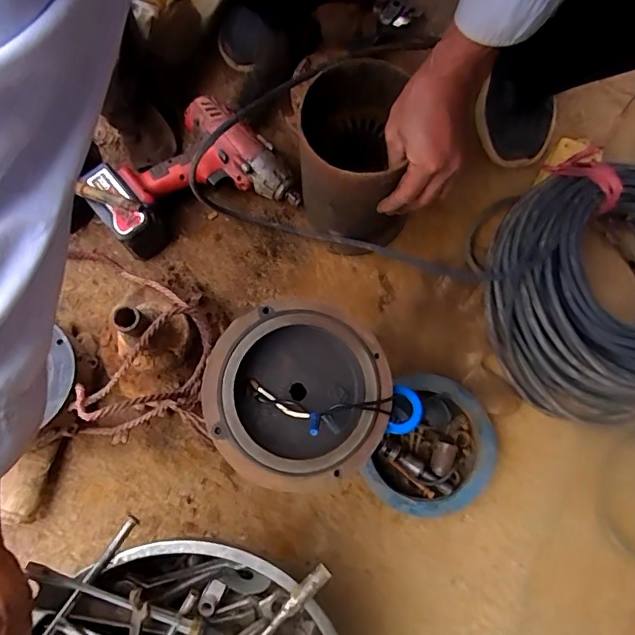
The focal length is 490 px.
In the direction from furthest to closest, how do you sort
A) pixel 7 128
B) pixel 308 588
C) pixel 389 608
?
pixel 389 608
pixel 308 588
pixel 7 128

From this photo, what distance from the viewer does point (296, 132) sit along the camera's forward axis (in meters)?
0.68

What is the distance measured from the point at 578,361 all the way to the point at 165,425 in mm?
491

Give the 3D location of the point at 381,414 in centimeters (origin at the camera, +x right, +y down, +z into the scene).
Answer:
(5.4, 8.2, 41.0)

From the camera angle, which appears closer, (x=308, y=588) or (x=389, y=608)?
(x=308, y=588)

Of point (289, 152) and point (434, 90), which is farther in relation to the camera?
point (289, 152)

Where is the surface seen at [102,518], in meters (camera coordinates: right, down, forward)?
(-0.254, 0.237, 0.573)

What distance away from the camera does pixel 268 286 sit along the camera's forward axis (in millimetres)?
635

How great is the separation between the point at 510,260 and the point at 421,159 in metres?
0.19

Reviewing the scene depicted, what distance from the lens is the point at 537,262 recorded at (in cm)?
54.7

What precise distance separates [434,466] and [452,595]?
149 mm

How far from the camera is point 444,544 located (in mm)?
575

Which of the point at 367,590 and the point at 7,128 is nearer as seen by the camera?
the point at 7,128

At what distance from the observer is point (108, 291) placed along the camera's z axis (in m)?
0.63

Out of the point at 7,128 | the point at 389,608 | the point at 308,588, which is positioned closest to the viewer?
the point at 7,128

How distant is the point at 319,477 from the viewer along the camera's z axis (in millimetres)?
393

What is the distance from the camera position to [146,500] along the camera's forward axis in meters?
0.58

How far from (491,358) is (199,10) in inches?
23.69

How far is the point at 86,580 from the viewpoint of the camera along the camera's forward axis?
407 mm

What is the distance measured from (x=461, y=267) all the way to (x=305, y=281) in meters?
0.20

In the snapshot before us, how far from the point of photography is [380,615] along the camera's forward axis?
55.7cm

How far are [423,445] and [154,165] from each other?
50.0 cm

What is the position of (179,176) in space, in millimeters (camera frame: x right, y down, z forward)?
(-177, -181, 623)
